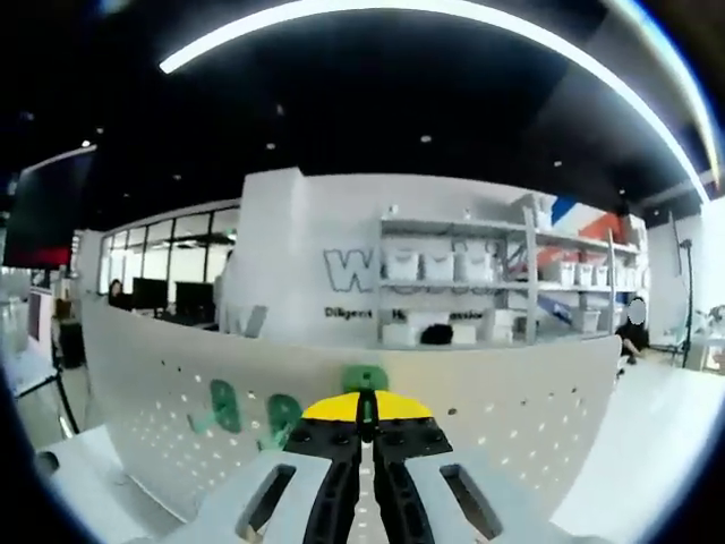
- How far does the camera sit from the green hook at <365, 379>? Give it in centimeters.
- 12.7cm
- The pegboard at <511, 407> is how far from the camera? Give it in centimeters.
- 12.0cm
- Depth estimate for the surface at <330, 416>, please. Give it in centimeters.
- 8.2cm
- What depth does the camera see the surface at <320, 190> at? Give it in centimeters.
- 271.8cm
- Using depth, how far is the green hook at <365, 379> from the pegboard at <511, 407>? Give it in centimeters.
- 9.9cm
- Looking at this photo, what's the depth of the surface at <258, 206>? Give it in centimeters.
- 252.8cm
